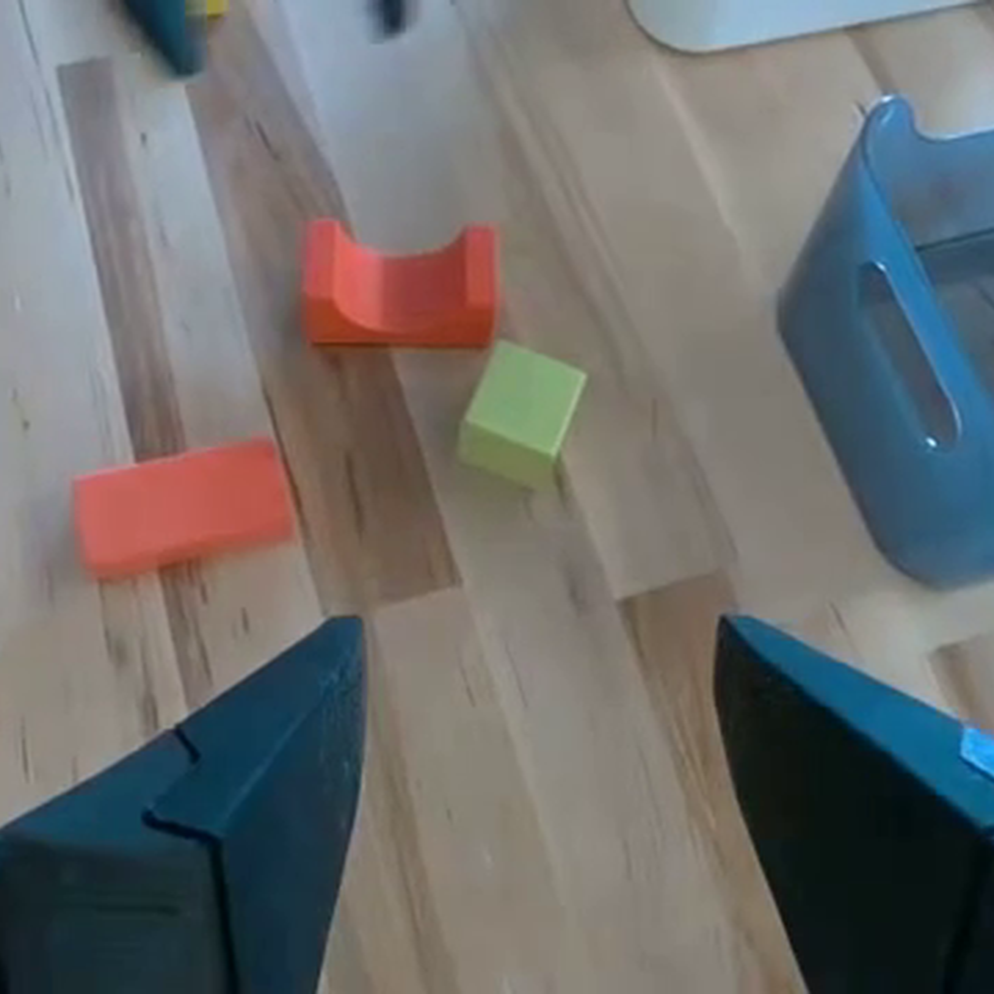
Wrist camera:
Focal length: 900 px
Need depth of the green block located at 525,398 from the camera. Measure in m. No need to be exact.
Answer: 0.27 meters
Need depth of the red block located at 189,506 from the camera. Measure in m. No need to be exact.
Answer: 0.26 meters
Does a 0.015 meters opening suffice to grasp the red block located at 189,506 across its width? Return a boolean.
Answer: false
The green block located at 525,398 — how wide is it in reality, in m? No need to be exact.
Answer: 0.03 meters
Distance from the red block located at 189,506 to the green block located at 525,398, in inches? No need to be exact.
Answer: 4 inches
